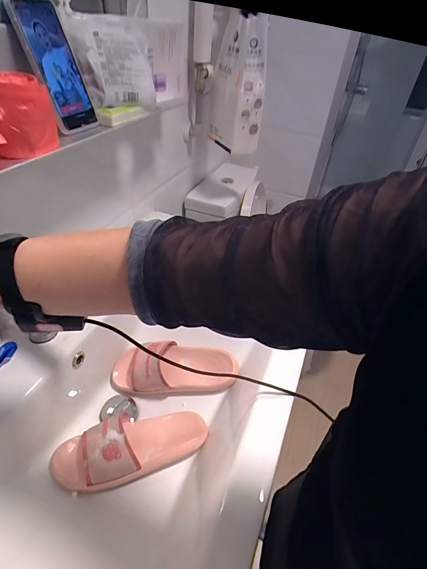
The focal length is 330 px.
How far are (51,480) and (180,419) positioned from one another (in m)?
0.22

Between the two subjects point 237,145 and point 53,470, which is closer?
point 53,470

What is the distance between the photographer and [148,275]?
266mm

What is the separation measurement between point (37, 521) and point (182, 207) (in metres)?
0.91

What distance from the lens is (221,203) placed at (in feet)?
3.58

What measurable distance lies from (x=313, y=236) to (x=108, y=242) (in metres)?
0.17

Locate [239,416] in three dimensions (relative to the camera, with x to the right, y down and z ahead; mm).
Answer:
(47, 242, 605)

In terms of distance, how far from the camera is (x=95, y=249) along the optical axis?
27.9 cm

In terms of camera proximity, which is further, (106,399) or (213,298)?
(106,399)

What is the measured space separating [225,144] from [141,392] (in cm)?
74.0

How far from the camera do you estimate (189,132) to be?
101.1 centimetres

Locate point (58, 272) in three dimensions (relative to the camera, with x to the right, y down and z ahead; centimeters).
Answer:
(-13.5, -1.0, 28.2)

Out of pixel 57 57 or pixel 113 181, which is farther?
pixel 113 181

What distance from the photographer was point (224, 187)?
121.8 centimetres

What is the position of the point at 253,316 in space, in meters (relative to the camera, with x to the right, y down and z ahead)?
(0.029, 0.023, 0.241)

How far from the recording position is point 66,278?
0.28 metres

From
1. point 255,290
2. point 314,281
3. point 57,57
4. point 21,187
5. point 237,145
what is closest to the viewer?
point 314,281

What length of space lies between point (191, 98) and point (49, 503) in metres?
1.00

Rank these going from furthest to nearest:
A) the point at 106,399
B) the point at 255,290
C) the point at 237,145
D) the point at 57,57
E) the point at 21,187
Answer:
the point at 237,145 > the point at 106,399 > the point at 21,187 > the point at 57,57 > the point at 255,290

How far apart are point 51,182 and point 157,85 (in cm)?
31.7

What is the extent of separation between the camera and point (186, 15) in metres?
0.83

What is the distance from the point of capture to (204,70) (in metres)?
0.94

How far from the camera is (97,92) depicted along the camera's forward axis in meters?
0.53
